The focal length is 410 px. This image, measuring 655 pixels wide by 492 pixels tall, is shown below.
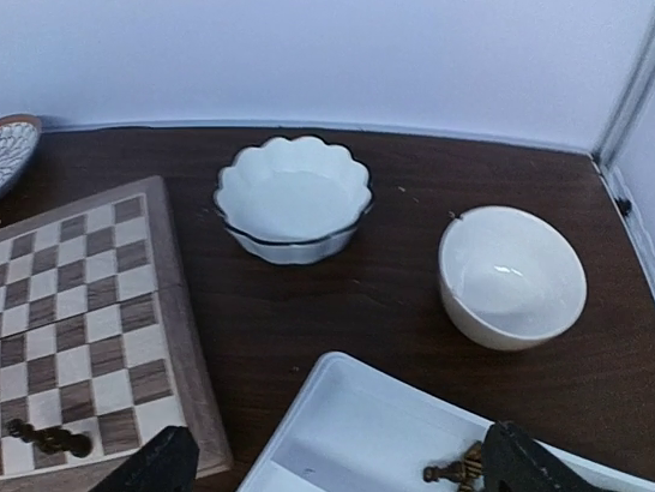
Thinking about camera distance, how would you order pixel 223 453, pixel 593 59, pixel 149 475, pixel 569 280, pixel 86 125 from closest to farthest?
1. pixel 149 475
2. pixel 223 453
3. pixel 569 280
4. pixel 593 59
5. pixel 86 125

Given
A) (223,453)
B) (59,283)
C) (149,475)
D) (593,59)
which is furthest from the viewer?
(593,59)

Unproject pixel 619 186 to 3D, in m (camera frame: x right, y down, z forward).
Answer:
(0.400, -0.079, 0.454)

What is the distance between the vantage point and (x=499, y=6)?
365 millimetres

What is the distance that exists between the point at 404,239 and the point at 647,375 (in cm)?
26.6

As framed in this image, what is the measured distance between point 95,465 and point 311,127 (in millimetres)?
420

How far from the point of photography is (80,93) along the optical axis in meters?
0.474

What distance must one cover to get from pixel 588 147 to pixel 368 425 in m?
0.490

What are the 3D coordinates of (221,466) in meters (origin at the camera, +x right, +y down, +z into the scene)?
(-0.068, 0.141, 0.228)

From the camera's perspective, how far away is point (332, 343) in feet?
1.005

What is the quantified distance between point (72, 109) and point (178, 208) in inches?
11.53

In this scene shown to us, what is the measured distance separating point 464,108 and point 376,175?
0.539ft

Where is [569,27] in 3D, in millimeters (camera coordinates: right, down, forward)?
(280, -252, 366)

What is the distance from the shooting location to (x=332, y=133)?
1.551ft

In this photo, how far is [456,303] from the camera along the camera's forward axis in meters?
0.260

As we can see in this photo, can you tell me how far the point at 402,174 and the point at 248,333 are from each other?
0.766 feet

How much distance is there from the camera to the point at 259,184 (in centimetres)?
39.5

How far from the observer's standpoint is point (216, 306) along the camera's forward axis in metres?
0.324

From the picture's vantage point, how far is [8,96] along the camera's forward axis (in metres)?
0.470

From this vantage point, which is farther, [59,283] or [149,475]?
[59,283]

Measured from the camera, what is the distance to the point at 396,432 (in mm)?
258

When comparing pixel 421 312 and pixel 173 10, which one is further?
pixel 173 10

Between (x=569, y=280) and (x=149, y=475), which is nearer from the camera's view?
(x=149, y=475)
